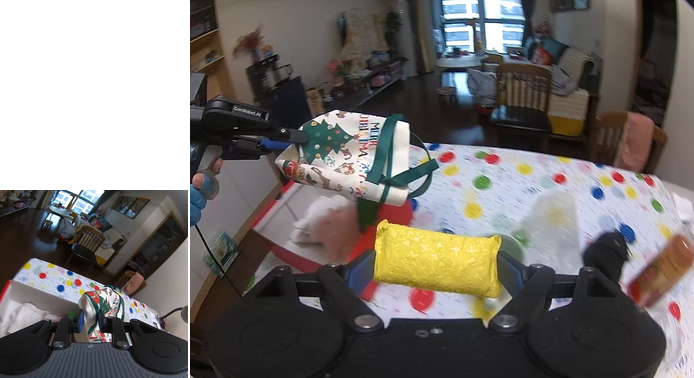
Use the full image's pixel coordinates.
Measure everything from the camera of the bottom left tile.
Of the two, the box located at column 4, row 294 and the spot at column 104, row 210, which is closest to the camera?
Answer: the box located at column 4, row 294
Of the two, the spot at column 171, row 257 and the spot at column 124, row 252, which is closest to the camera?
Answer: the spot at column 171, row 257
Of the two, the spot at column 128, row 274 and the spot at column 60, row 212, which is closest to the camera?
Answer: the spot at column 128, row 274
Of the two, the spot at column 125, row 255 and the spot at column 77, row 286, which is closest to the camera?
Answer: the spot at column 77, row 286
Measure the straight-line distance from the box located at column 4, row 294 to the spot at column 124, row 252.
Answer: 2.20m
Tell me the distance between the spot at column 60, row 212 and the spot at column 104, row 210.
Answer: 2.13m
